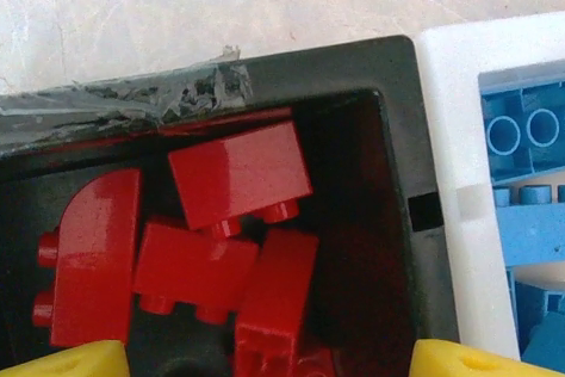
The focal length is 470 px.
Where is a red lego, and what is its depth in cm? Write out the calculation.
Pixel: (250, 173)
Endpoints: (182, 199), (304, 164)
Apparent size = √((304 - 182)² + (199 - 164)²) = 127 px
Real size ≈ 3.1 cm
Depth = focal length · real size / apparent size = 470 · 3.1 / 127 = 11.5 cm
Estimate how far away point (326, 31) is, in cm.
16.8
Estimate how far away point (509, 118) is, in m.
0.155
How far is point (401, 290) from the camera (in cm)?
9.6
